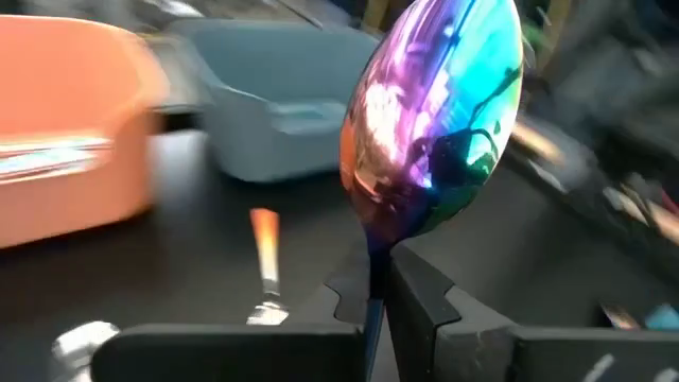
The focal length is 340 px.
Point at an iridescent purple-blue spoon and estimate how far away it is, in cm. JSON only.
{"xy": [433, 117], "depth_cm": 8.0}
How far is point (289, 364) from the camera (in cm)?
3.6
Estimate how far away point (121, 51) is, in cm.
34.2
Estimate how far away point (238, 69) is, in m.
0.450
